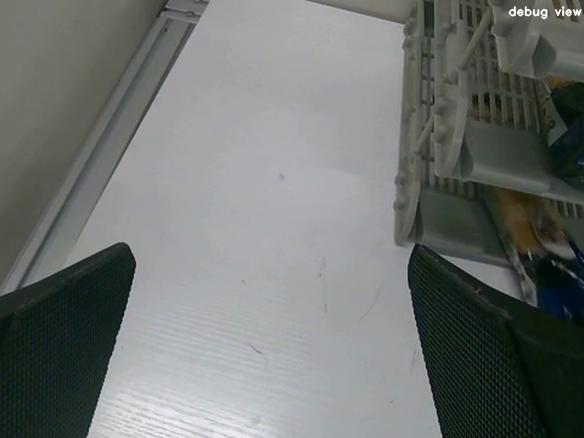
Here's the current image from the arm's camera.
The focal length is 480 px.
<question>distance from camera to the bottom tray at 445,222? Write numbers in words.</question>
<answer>forty-five centimetres</answer>
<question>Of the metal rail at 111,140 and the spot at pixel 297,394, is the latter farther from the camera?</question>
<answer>no</answer>
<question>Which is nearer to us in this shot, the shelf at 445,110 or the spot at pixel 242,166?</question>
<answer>the shelf at 445,110</answer>
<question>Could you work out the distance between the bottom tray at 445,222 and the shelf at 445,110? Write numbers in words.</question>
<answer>twelve centimetres</answer>
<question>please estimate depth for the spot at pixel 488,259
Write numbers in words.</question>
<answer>forty-four centimetres</answer>
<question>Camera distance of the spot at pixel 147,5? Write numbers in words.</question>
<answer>sixty centimetres</answer>
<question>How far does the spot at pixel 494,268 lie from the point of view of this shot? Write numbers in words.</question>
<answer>forty-four centimetres</answer>
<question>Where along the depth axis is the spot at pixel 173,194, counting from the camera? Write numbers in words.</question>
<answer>forty-five centimetres</answer>
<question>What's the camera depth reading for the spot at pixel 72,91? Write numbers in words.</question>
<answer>forty-eight centimetres</answer>
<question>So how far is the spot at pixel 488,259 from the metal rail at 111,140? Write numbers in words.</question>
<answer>thirty-nine centimetres</answer>
